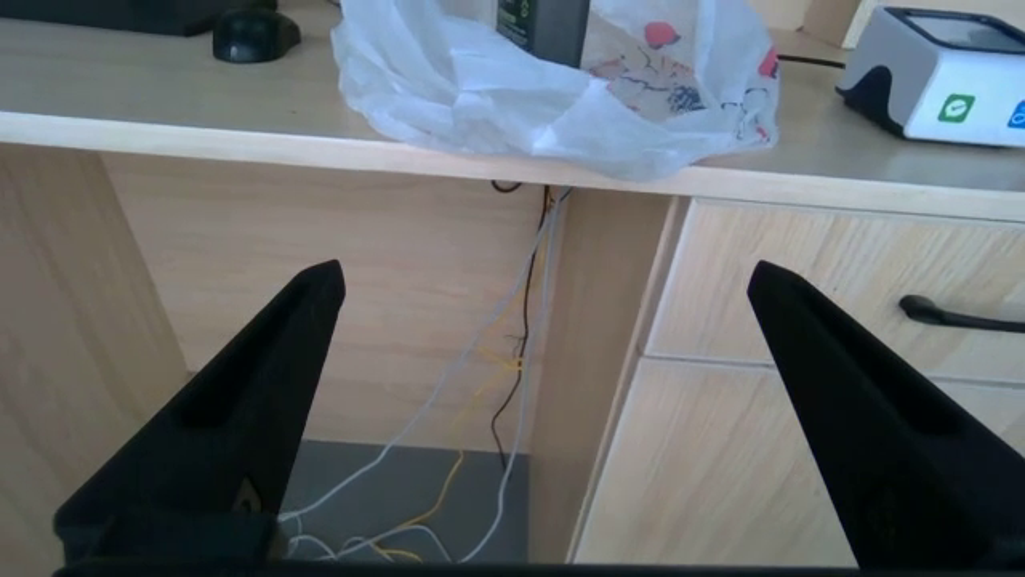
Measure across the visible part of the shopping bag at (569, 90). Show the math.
Physical span: about 29.0 cm
Opposite edges: (340, 90), (779, 90)
Apparent span = 779 - 340 = 439 px
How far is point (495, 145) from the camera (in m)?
0.229
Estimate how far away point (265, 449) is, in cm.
8.7
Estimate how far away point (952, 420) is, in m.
0.082
